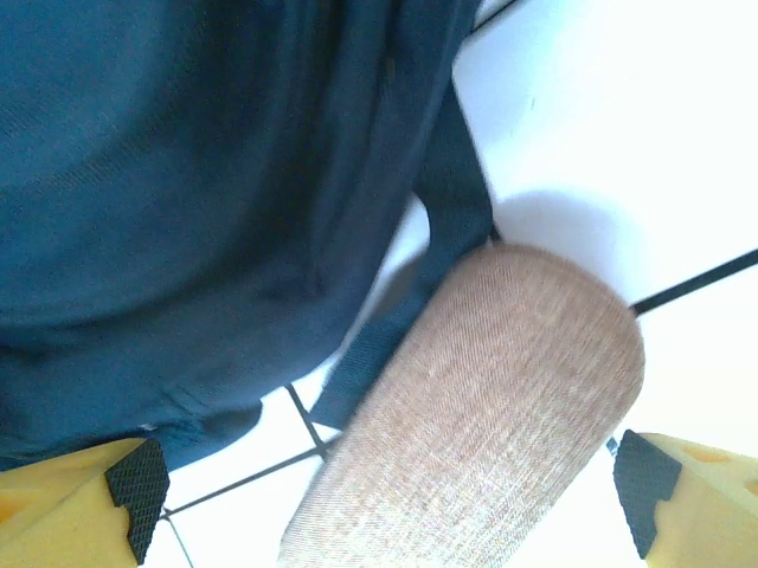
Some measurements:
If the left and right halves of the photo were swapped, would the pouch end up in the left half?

yes

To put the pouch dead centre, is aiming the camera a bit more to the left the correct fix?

no

